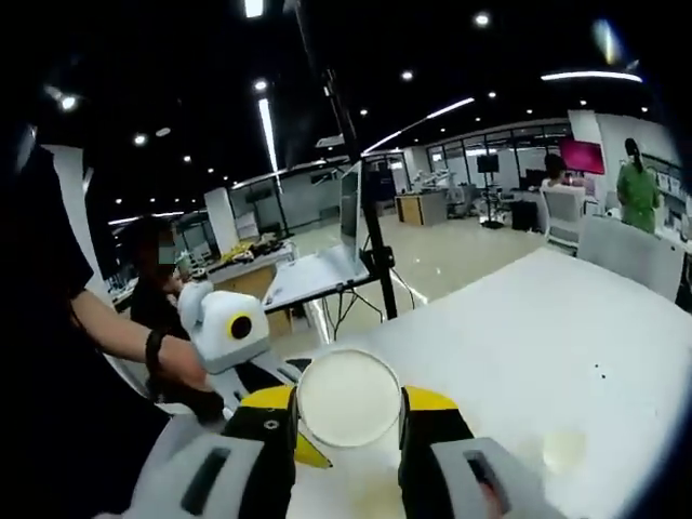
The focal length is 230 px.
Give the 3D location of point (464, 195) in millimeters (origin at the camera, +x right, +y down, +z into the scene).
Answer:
(2609, -1824, 4334)

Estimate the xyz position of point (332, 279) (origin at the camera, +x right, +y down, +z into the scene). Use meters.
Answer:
(-0.034, 0.006, 0.534)

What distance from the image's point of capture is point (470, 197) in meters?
4.322

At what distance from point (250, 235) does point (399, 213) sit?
364.2 cm

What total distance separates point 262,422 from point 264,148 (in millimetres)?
5106

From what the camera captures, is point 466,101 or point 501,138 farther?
point 501,138

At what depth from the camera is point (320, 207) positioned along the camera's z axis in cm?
548.9

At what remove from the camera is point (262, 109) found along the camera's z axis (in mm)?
2304

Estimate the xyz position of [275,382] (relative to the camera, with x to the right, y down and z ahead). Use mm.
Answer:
(-70, 102, 196)

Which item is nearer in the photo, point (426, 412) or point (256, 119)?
point (426, 412)

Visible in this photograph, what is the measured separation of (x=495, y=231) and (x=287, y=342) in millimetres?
3646

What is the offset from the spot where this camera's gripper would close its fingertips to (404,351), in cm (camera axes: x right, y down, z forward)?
(11.5, 10.9, 34.0)

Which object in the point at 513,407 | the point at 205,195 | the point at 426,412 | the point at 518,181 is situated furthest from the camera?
the point at 205,195

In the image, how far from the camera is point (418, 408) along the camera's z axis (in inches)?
3.33

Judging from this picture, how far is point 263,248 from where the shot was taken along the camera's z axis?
1971mm

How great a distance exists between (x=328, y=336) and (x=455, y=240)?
2.583m

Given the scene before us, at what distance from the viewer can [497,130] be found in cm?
343.3

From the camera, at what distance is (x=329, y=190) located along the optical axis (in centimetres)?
542.5

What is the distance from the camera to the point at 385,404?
9.4cm

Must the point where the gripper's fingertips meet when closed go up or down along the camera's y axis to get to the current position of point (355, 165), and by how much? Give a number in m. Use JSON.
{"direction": "up", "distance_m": 0.314}

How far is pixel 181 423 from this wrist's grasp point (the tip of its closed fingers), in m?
0.297

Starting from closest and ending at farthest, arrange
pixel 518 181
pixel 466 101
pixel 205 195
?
pixel 466 101 < pixel 518 181 < pixel 205 195

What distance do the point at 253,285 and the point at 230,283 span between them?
0.192 meters

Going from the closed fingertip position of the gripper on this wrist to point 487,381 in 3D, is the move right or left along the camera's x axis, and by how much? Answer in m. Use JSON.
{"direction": "right", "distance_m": 0.244}

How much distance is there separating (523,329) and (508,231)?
3701mm

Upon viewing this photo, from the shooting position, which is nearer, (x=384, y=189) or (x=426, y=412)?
(x=426, y=412)

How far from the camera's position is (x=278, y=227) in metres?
5.453
